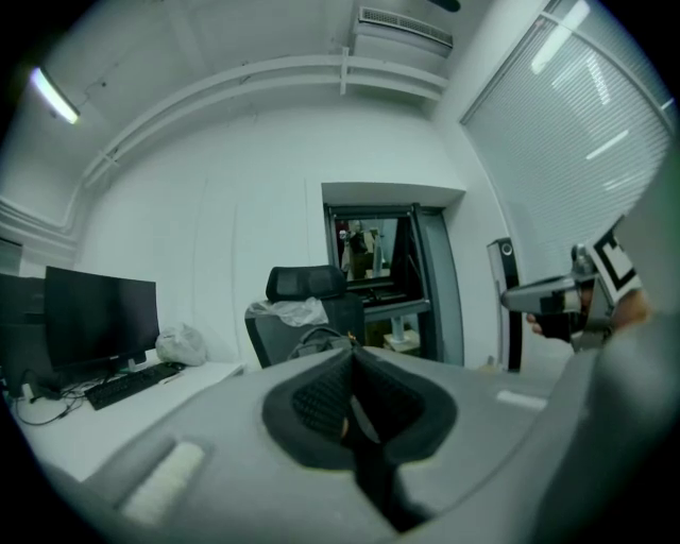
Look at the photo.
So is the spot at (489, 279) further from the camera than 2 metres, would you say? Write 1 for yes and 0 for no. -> 0
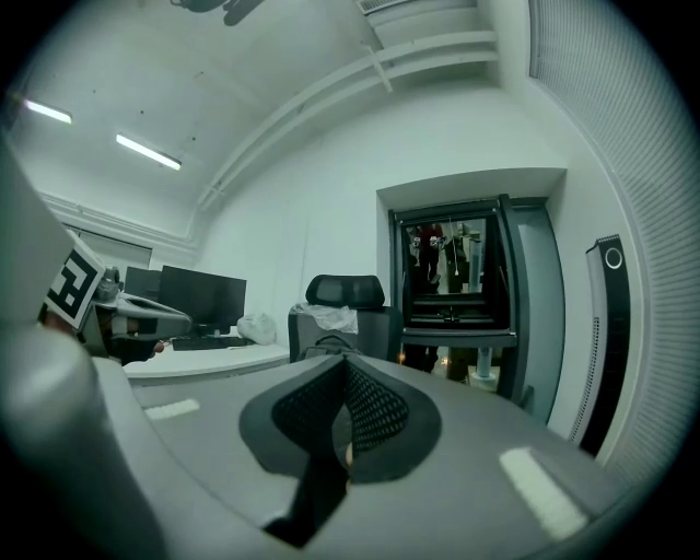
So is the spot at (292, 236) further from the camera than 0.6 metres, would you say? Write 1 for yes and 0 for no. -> 1
